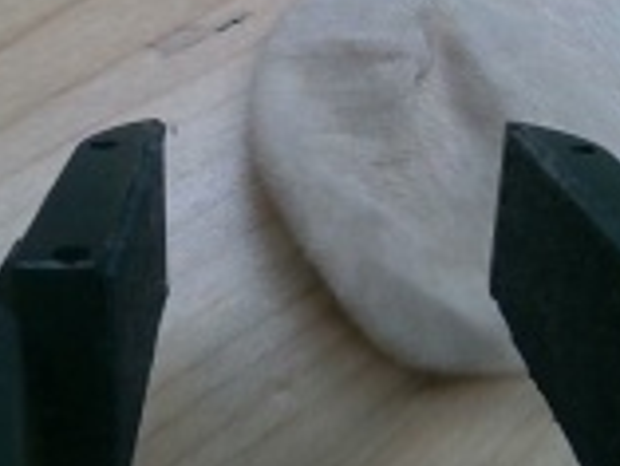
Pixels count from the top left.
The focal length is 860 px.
(1) I want to know how far the spot at pixel (x=317, y=163) is from the camera. (in cm)
Solution: 13.0
(2) I want to know how far the spot at pixel (x=432, y=242) is from the camera. (in cm)
Solution: 11.5
(3) I want to know how far the spot at pixel (x=270, y=377) is from the camera. (in cm)
Solution: 12.2
(4) I want to know how far the spot at pixel (x=499, y=231) is from the camera. (in cm)
Solution: 10.0
(5) I want to know how far the spot at pixel (x=396, y=436) is from the camera. (in cm)
Solution: 12.1
(6) I want to know how far the spot at pixel (x=594, y=333) is from the camera. (in cm)
Solution: 7.9
(7) Camera distance of the spot at pixel (x=310, y=73)? (in cm)
Solution: 13.5
